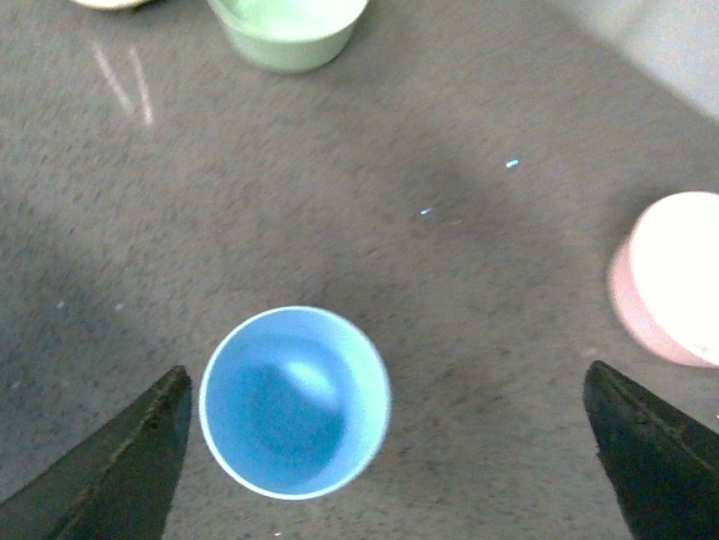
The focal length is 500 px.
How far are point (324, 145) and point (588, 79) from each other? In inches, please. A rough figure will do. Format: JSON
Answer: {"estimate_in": 10}
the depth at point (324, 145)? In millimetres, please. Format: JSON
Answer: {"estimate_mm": 370}
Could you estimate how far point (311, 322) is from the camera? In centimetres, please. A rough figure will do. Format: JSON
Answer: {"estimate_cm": 24}
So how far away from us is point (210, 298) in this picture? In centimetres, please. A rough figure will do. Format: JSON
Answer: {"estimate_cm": 31}
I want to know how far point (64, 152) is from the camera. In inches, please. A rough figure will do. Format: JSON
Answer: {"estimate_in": 13}
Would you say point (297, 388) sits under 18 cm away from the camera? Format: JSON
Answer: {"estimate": false}
